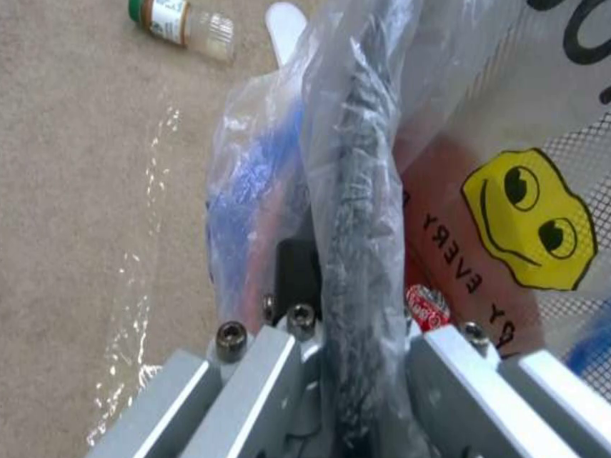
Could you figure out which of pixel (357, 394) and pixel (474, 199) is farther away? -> pixel (474, 199)
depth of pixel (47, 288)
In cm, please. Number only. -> 40.2
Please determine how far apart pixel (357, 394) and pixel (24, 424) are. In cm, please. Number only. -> 41.7
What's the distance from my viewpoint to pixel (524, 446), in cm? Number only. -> 6.4
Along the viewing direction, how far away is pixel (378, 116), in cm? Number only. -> 10.0
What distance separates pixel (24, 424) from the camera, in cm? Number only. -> 35.3
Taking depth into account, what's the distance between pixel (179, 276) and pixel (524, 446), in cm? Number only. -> 43.5
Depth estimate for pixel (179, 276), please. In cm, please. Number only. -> 44.9
